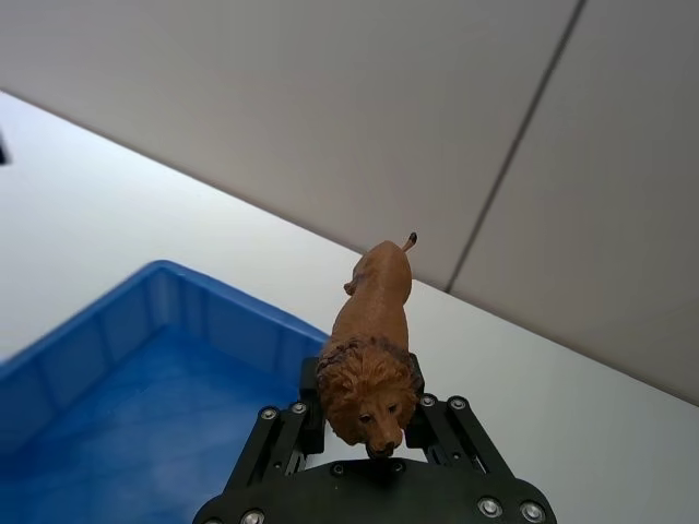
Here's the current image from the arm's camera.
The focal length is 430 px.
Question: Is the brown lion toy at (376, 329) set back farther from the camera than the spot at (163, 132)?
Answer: No.

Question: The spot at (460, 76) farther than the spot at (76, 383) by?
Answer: Around 9.7 centimeters, I think.

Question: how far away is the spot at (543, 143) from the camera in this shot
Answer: Around 40.8 centimeters.

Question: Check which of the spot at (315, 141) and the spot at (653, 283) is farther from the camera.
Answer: The spot at (315, 141), it's more distant.

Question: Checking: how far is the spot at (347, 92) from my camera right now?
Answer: About 46.6 centimeters.

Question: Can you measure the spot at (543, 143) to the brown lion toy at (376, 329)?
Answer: Approximately 34.3 centimeters.

